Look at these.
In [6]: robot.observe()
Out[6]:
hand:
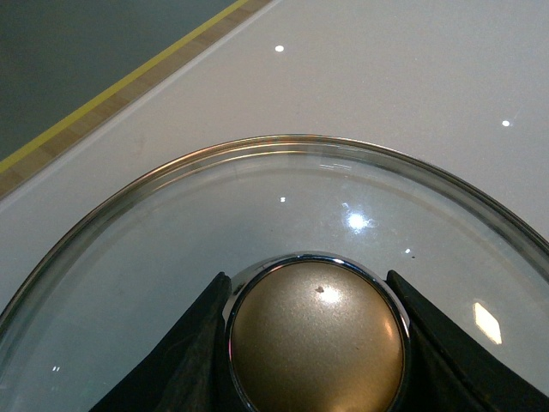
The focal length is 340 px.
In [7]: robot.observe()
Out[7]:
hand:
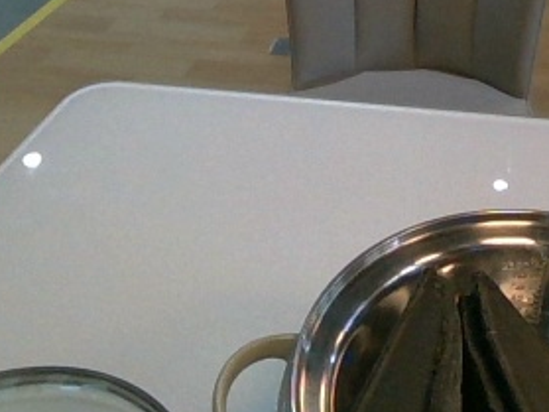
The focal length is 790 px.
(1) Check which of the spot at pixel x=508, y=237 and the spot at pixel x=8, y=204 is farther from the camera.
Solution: The spot at pixel x=8, y=204.
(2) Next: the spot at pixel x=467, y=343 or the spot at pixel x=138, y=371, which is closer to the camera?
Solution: The spot at pixel x=467, y=343.
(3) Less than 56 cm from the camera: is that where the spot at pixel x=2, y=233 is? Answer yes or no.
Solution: No.
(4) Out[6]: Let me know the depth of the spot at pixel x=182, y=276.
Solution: 16.7 cm.
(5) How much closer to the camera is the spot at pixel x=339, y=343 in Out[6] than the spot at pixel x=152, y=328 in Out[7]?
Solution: 52.8 cm.
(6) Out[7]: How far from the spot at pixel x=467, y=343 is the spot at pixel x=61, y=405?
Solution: 50.4 cm.
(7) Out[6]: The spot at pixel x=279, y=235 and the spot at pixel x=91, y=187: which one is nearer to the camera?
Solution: The spot at pixel x=279, y=235.
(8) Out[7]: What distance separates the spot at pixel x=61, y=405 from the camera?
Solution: 55.0 cm.
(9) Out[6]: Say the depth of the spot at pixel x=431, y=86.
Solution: 24.0 cm.
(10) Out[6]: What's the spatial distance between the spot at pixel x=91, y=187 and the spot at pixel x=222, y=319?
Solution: 15.9 cm.
